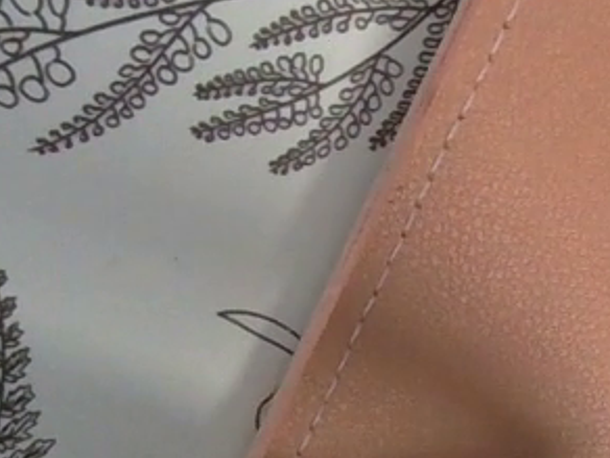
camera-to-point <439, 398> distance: 9.1 cm
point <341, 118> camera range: 8.4 cm
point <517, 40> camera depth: 8.3 cm
